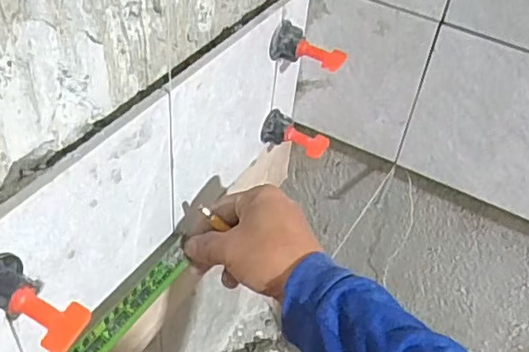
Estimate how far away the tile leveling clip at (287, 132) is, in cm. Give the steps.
Edges: (263, 122), (322, 156)
Actual size ≈ 6.3 cm
Size in pixels = √((322 − 263)² + (156 − 122)²) = 68 px
Focal length ≈ 590 px
Distance = focal length × actual size ÷ size in pixels = 590 × 6.3 ÷ 68 = 54.7 cm
